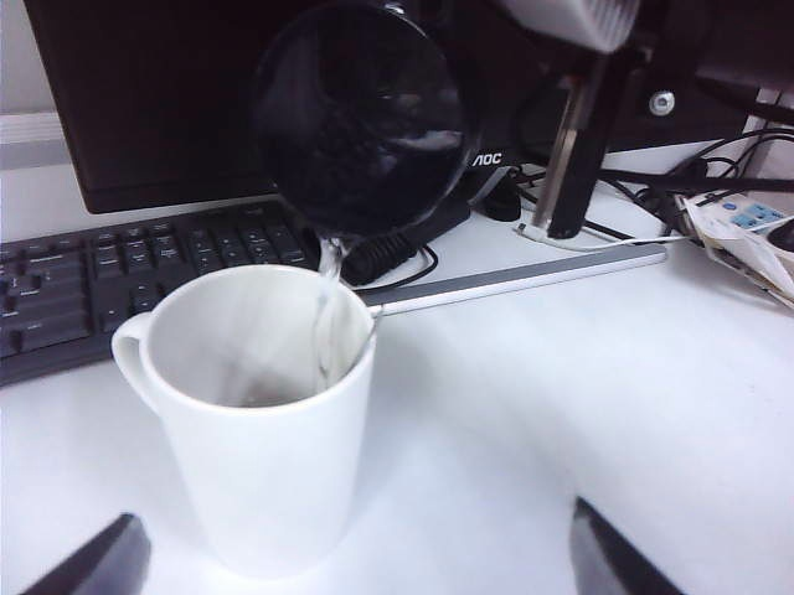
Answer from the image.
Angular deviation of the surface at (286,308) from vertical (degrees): 9°
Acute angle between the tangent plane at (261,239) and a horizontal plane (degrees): 1°
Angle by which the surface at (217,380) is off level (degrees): 82°
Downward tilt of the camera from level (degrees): 38°
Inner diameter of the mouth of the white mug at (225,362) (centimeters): 7.7 cm
